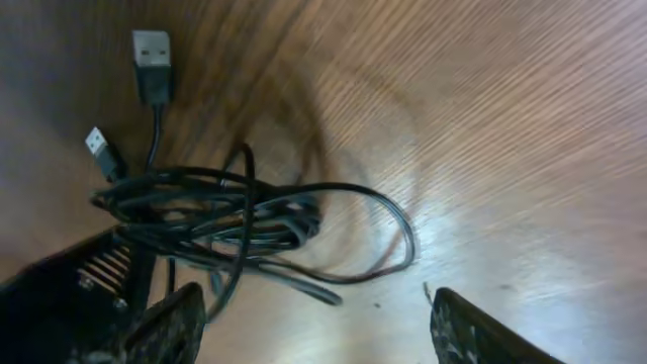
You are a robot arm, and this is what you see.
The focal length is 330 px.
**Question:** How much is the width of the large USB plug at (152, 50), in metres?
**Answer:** 0.015 m

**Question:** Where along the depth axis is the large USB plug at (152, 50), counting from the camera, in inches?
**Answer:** 5.3 in

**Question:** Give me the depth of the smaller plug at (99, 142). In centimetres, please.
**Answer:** 18.9 cm

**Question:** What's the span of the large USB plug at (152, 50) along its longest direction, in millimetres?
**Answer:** 33 mm

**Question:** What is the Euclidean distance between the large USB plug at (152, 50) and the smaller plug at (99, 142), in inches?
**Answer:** 3.4 in

